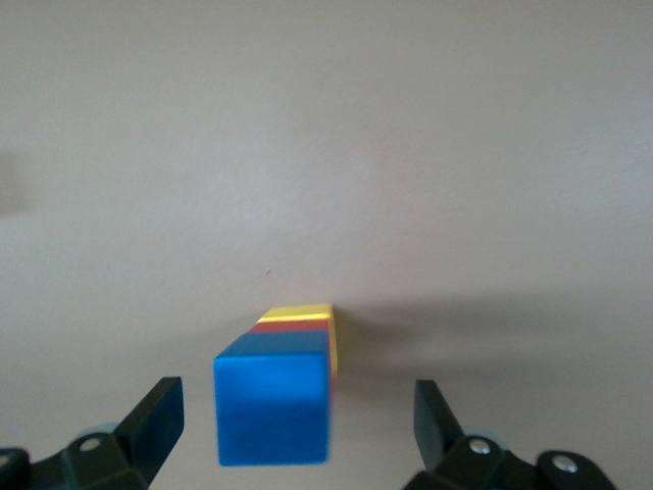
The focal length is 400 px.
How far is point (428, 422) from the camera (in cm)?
12.8
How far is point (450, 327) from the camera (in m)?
0.32
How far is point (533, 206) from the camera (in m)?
0.31
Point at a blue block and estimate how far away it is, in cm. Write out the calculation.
Position in the image: (272, 403)
Endpoints: (215, 400), (328, 396)
Size in the image = √((328 − 215)² + (400 − 396)²) = 113 px
Real size ≈ 4.8 cm
Distance = focal length × real size ÷ size in the image = 400 × 4.8 ÷ 113 = 17.0 cm
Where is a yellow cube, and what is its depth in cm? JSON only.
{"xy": [298, 313], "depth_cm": 29.4}
